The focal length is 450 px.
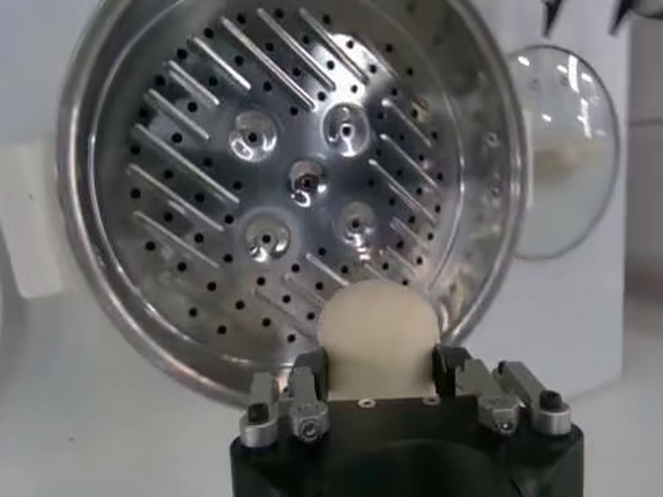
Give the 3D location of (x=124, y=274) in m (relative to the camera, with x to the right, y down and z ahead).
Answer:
(-0.133, 0.017, 0.296)

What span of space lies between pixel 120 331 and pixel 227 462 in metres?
0.337

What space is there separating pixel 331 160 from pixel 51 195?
18.3 cm

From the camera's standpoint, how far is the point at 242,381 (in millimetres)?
274

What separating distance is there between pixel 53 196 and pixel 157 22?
0.417 feet

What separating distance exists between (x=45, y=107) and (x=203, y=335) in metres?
0.254

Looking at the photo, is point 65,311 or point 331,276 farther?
point 65,311

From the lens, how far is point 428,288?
0.380 meters

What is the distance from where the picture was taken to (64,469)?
1.482ft

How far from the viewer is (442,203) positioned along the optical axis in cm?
38.1

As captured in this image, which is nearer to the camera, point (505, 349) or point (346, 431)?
point (346, 431)

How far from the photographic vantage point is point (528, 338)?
25.11 inches

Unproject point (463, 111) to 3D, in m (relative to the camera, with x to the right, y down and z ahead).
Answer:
(0.109, -0.112, 0.360)

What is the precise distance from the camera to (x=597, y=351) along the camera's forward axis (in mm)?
692

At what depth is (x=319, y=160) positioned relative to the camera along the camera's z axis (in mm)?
340

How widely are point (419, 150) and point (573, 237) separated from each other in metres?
0.385

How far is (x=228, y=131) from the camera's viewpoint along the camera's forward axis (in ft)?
1.035

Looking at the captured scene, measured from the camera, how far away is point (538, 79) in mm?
566

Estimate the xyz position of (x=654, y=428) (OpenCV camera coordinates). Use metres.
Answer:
(0.441, 0.246, 0.570)

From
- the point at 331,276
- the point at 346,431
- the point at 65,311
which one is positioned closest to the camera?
the point at 346,431

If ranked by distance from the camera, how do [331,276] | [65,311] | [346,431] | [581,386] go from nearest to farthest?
[346,431] < [331,276] < [65,311] < [581,386]

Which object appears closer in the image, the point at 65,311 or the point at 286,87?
the point at 286,87

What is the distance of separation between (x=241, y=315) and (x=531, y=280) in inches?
17.97
